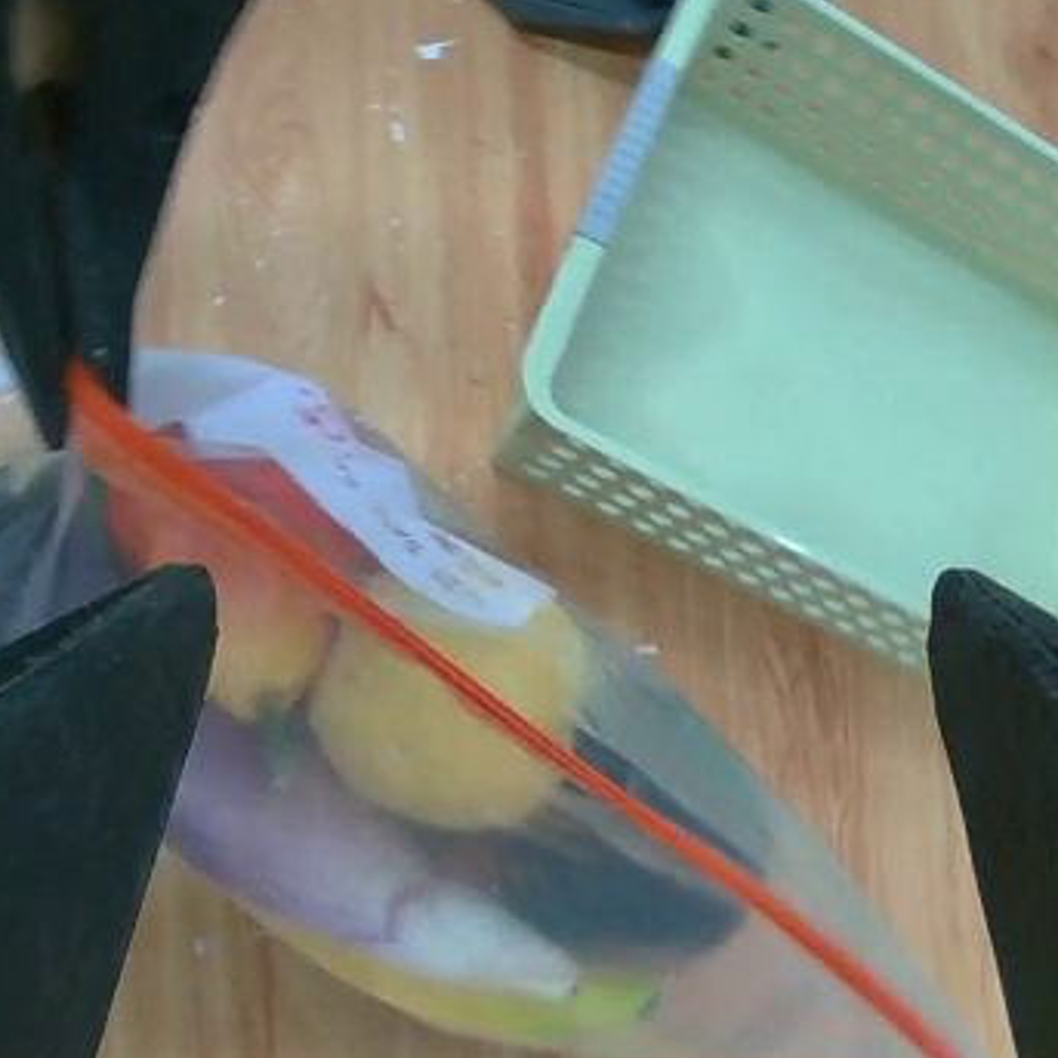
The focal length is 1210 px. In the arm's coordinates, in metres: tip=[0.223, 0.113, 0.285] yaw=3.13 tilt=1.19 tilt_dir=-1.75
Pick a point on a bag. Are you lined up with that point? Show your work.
Bag: at (445, 785)
Spot straight below the gripper: (392, 672)
Error right in the image ~ 0.016 m
Error up in the image ~ -0.020 m
Image right, in the arm's axes = (cos(yaw), sin(yaw)) = (cos(3.13), sin(3.13)) = (-1.000, 0.012)
Image up, in the arm's axes = (-sin(yaw), cos(yaw)) = (-0.012, -1.000)
Move = error right * image right + error up * image up = 0.016 * (-1.000, 0.012) + (-0.020) * (-0.012, -1.000) = (-0.016, 0.020) m
New position = tip + move = (0.223, 0.113) + (-0.016, 0.020) = (0.207, 0.133) m
Length of the move = sqrt((-0.016)**2 + 0.020**2) = 0.026 m
Lined up (within 0.02 m)? 0.026 >= 0.02, so no
